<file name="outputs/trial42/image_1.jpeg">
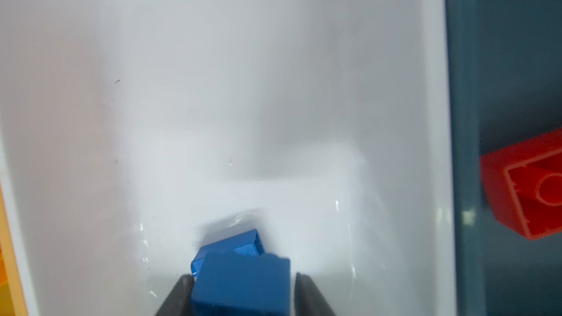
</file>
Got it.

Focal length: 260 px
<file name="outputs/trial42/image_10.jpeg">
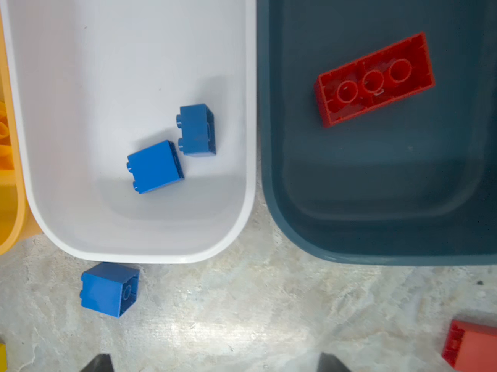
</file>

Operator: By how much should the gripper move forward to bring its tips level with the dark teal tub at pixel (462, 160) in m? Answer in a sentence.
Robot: I'd say 0.117 m.
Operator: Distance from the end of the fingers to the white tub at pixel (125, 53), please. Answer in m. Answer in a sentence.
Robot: Distance is 0.235 m.
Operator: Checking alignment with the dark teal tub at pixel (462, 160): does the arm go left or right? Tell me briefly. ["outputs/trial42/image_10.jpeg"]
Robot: Should be right.
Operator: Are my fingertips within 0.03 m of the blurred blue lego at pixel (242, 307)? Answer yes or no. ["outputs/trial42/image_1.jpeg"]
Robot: Yes
